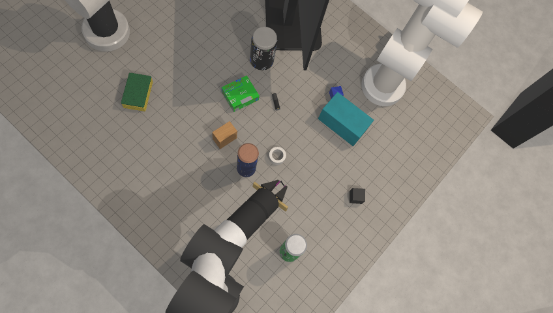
Straight-line distance, the cube @ (357, 195) to the box @ (240, 93): 1.4 feet.
From the viewpoint of this photo, the box @ (240, 93) is 4.4 feet away.
In camera coordinates, the cube @ (357, 195) has a depth of 4.1 feet.
Given the can @ (247, 160) and the surface at (530, 306), the farther one from the lens is the surface at (530, 306).
